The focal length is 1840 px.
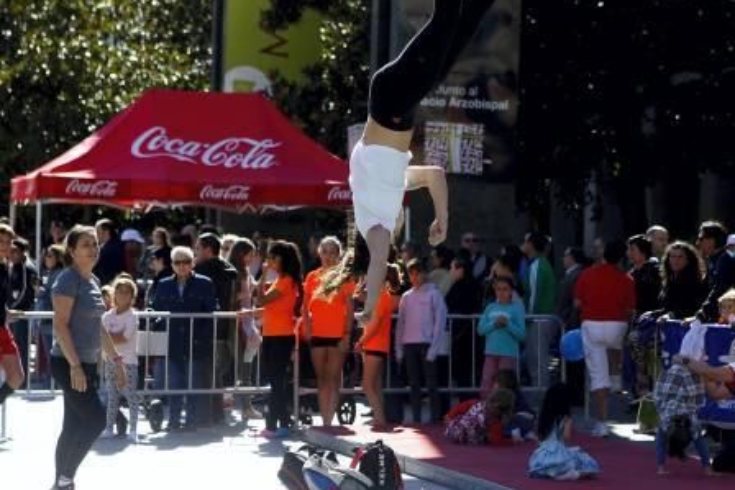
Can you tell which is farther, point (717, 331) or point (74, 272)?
point (717, 331)

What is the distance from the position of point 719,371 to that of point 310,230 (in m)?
17.3

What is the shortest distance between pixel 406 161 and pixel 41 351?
13812mm

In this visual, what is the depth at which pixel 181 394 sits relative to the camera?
19.7m

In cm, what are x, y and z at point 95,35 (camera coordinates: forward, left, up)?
(4880, 715, 554)

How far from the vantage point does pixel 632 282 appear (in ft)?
62.6

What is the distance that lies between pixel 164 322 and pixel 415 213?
15.0 feet

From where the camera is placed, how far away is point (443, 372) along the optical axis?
20434mm

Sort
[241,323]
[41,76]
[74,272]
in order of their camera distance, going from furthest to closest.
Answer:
[41,76], [241,323], [74,272]

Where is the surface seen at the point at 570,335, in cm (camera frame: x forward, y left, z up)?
(1924, -212, -95)

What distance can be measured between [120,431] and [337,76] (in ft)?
41.4

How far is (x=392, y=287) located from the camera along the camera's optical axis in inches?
746

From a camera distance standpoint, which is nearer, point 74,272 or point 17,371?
point 74,272

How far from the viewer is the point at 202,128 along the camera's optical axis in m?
23.2

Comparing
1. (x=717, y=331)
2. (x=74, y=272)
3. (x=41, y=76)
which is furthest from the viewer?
(x=41, y=76)

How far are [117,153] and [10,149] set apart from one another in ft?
81.1

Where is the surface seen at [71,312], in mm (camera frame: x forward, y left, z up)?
(13025, 2082, -473)

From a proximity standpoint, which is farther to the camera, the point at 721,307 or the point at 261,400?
the point at 261,400

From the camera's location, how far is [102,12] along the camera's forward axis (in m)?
49.1

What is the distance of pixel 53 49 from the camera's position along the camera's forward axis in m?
47.5

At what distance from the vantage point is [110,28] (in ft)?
162

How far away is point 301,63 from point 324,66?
1.33ft

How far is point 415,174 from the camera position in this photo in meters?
10.5
